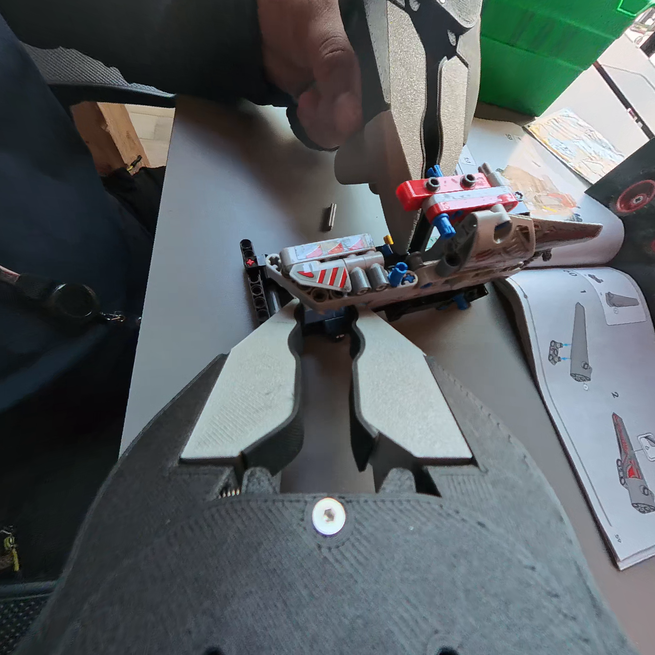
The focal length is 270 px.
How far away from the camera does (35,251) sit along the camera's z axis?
0.636ft

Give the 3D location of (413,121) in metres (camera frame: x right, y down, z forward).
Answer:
(0.040, -0.095, 0.127)

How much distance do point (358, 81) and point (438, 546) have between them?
0.635 feet

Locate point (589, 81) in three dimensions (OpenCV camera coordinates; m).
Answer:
(0.387, -0.363, 0.406)

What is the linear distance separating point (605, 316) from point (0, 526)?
52.1 cm

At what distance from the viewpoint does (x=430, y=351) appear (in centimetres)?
18.2

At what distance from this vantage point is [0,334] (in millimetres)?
180

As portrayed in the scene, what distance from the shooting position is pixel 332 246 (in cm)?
11.2

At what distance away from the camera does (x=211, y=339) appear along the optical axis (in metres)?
0.16

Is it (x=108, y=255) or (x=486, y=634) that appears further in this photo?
(x=108, y=255)

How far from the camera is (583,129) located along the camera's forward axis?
344 mm

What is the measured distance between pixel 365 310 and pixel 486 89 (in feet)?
1.17

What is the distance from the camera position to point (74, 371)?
0.727 ft

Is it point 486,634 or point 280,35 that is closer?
point 486,634

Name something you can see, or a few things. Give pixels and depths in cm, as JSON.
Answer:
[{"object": "small loose axle", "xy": [332, 216], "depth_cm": 20.4}]

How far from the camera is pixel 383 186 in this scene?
5.37 inches

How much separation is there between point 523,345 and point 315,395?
15.4 centimetres

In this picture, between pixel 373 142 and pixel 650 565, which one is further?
pixel 650 565
